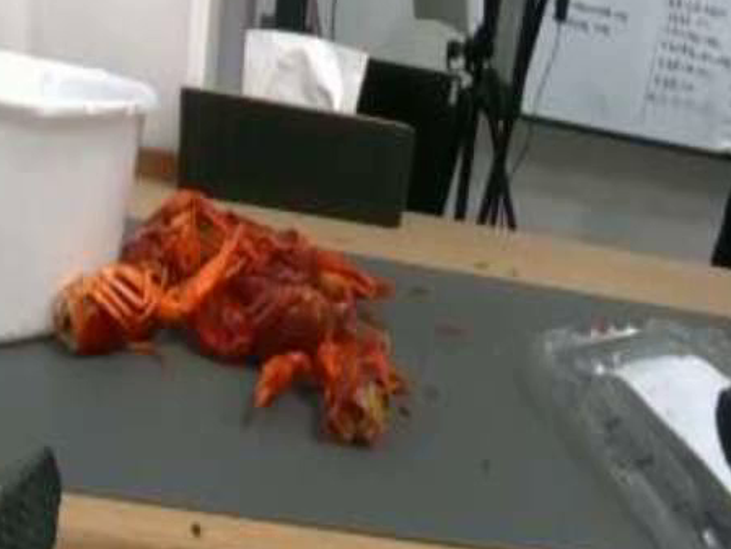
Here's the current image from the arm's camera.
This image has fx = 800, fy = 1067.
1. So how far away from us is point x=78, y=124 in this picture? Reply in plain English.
Roughly 0.356 m from the viewpoint.
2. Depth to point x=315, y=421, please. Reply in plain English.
Depth: 0.356 m.
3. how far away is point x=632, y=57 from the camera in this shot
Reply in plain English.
I'd say 2.654 m.
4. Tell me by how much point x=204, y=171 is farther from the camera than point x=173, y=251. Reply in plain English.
0.289 m, approximately.
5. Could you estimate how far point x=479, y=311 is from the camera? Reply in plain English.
Around 0.576 m.
